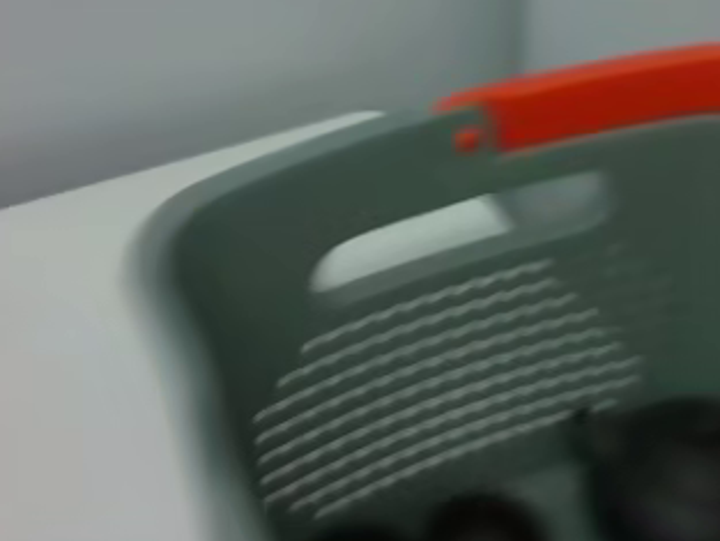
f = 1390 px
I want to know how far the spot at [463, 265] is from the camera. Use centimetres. Around 48.9 centimetres.
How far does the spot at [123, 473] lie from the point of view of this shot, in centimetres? Around 59.4 centimetres.
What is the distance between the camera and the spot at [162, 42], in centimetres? Around 75.5 centimetres.
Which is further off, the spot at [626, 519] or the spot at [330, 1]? The spot at [330, 1].
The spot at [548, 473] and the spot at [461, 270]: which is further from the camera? The spot at [548, 473].
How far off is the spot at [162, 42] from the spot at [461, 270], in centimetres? Around 32.4 centimetres.
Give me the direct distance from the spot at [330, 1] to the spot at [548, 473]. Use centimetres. Around 33.0 centimetres.
